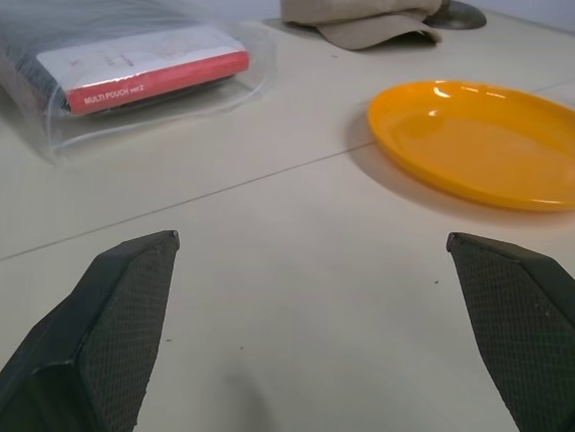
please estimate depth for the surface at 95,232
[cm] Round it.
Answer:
23 cm
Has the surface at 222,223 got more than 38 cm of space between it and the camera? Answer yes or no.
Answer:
No
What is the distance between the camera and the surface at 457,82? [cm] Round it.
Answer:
39 cm
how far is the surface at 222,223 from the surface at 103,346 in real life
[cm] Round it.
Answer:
18 cm
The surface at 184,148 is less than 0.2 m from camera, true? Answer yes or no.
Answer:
No
